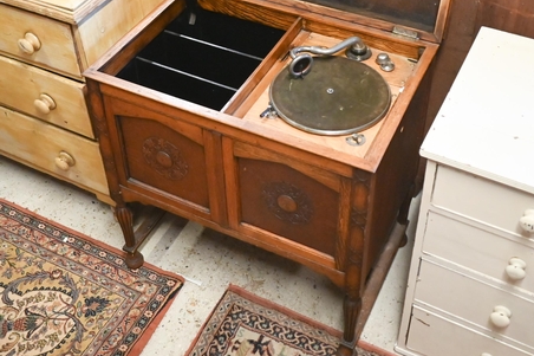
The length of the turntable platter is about 0.31 m.
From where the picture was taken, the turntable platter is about 2.52 m away.
